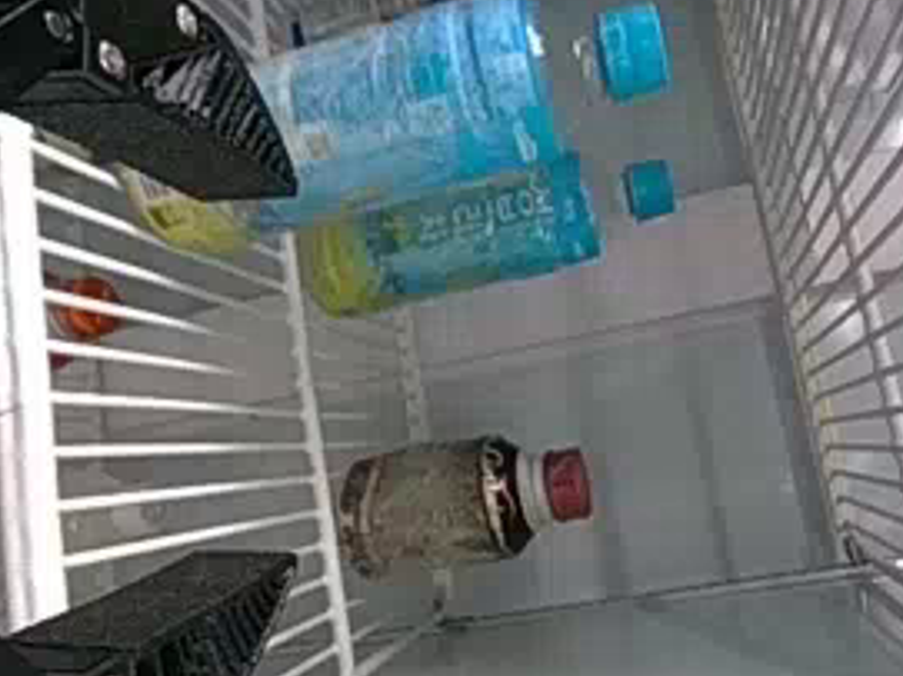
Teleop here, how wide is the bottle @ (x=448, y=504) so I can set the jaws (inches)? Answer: 2.4 in
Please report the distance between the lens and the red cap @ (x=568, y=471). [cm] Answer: 36.8 cm
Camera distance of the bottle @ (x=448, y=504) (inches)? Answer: 14.2 in
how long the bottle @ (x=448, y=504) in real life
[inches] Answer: 5.1 in
